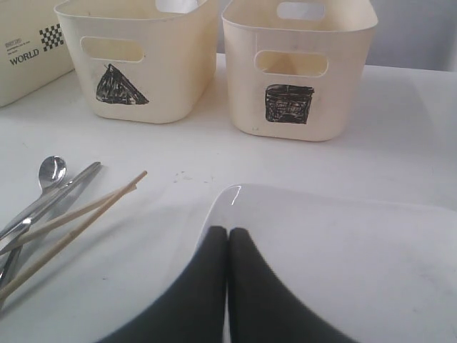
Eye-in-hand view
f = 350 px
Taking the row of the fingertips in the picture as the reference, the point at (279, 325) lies below it.
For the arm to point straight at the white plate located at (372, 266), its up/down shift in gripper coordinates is 12.6 cm down.
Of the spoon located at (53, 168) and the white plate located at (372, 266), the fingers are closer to the white plate.
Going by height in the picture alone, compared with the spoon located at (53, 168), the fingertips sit lower.
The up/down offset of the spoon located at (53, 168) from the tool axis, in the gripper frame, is 8.2 cm down.
